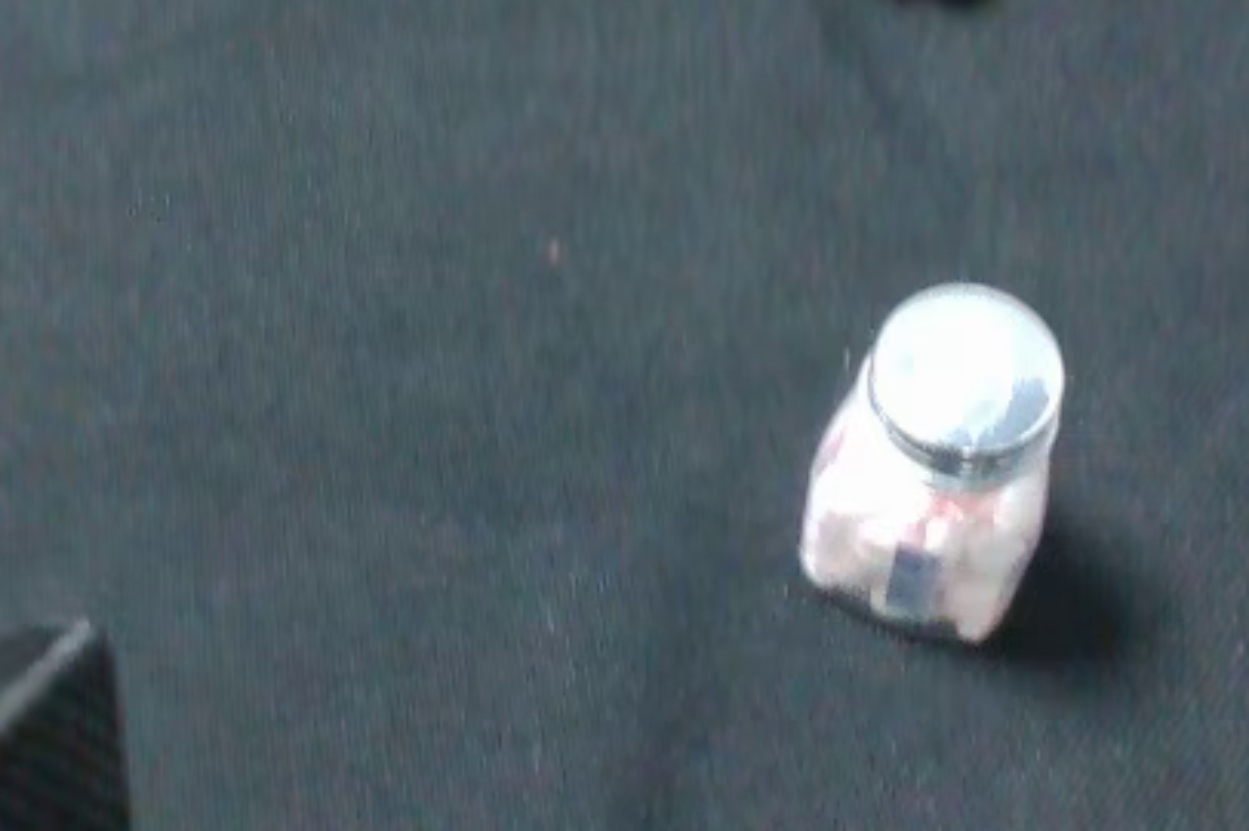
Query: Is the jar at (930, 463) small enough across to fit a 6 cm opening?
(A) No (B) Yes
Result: (B)
